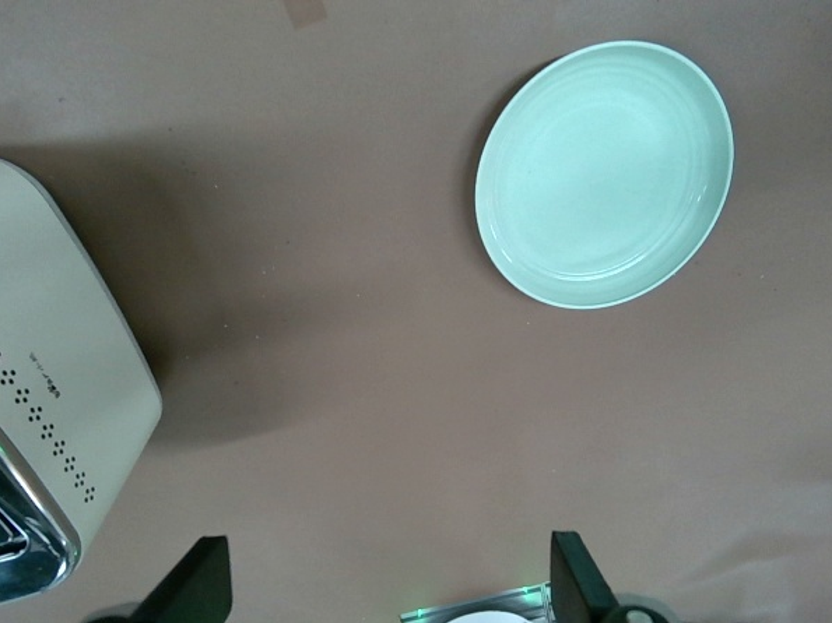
**If the photo were rotated a quarter turn counterclockwise, would the toaster end up nearer the top or bottom?**
bottom

**If this photo were printed and then turned round through a half circle, which side would the toaster be on, right or left?**
right

